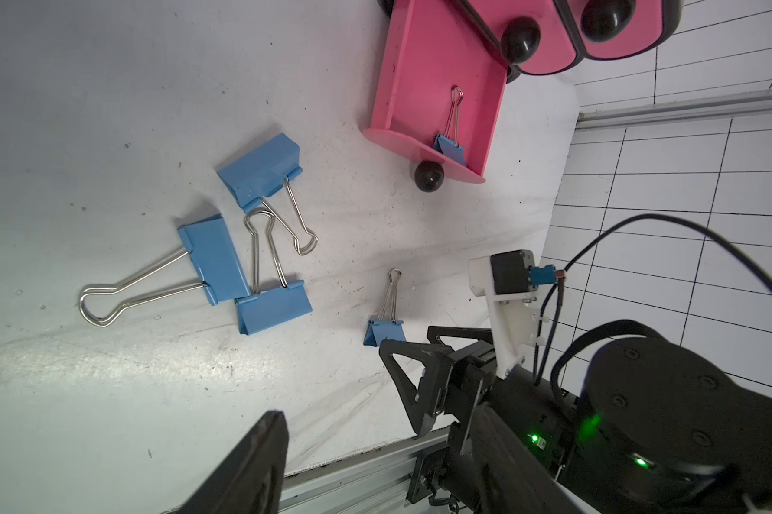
Judging by eye, the boxy blue clip near x=267, y=309 is 8.4 inches from the camera.
The horizontal offset in the image from the tool tip to the boxy blue clip near x=267, y=309 is 2.9 inches to the left.
